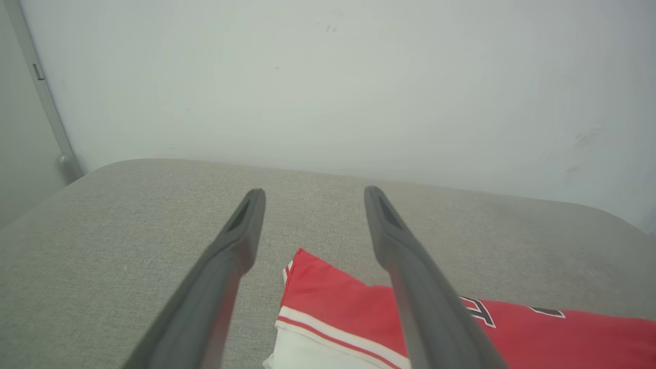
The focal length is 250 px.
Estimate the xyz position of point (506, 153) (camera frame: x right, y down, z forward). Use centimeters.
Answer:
(49.9, -6.1, 68.5)

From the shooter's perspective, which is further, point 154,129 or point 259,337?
point 154,129

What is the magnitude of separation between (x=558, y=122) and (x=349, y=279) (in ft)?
2.45

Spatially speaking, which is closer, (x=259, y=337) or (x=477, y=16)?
(x=259, y=337)

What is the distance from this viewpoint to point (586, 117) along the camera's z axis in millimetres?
638

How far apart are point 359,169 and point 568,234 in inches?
17.53

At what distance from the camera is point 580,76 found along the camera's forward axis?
0.59 meters

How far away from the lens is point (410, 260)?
2.80 inches

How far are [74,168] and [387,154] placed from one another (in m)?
0.89

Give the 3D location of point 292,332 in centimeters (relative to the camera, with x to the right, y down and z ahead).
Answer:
(-2.9, 13.8, 21.9)

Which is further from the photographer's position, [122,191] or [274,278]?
[122,191]

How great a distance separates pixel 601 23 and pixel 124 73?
1117mm

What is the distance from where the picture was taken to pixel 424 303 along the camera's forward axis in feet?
0.20

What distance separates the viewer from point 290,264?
0.909 ft

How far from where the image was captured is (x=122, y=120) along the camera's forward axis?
641 millimetres

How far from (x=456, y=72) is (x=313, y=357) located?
629mm

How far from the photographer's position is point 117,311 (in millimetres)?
218

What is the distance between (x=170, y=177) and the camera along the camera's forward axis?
42.6cm

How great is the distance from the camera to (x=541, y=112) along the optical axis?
0.63 m

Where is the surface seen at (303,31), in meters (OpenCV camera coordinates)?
(-0.048, -0.310, 0.539)

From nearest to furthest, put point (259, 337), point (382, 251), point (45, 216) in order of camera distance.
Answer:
point (382, 251), point (259, 337), point (45, 216)

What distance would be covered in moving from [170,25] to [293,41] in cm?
26.7

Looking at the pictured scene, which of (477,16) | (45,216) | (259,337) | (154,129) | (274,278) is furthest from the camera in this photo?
(154,129)
